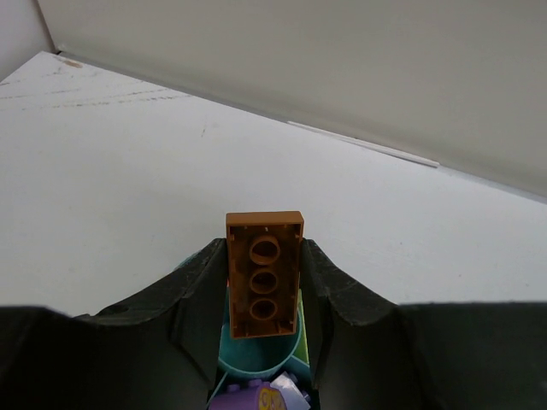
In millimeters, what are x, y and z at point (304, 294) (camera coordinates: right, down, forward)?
(11, 31, 124)

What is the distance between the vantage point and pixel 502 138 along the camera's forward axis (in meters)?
0.457

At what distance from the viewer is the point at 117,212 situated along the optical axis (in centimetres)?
37.5

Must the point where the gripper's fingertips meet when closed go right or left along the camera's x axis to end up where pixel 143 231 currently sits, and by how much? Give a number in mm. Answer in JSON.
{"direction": "left", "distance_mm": 140}

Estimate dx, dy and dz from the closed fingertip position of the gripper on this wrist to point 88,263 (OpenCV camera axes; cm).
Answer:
(-18.6, 3.8, 18.9)

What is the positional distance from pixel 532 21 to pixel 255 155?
33.4cm

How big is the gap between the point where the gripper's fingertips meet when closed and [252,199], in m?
0.263

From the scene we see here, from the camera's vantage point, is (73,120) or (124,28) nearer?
(73,120)

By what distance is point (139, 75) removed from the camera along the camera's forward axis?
1.723 feet

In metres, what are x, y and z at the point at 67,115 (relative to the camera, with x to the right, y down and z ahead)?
(-0.280, -0.126, 0.443)

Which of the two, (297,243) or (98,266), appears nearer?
(297,243)

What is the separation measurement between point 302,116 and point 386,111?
0.410ft

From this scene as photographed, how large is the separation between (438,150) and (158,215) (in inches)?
16.14

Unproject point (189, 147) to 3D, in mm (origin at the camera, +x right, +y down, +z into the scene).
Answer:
(-114, -83, 441)

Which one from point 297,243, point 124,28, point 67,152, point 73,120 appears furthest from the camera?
point 124,28

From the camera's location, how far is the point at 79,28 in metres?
0.503

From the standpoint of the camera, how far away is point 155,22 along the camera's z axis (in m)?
0.462

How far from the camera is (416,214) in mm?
433

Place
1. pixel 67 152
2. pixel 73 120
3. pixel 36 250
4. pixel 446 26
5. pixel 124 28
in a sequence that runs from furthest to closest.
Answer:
pixel 124 28
pixel 73 120
pixel 67 152
pixel 446 26
pixel 36 250

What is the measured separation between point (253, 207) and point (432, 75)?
0.277 m

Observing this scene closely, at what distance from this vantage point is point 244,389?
209mm

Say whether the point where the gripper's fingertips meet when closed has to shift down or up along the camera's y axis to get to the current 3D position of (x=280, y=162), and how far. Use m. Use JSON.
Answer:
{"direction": "up", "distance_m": 0.080}

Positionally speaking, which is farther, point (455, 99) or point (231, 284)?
point (455, 99)

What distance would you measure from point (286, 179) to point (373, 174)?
0.124m

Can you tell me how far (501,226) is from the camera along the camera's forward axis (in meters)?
0.441

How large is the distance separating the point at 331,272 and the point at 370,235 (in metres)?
0.319

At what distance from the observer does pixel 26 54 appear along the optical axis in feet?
1.655
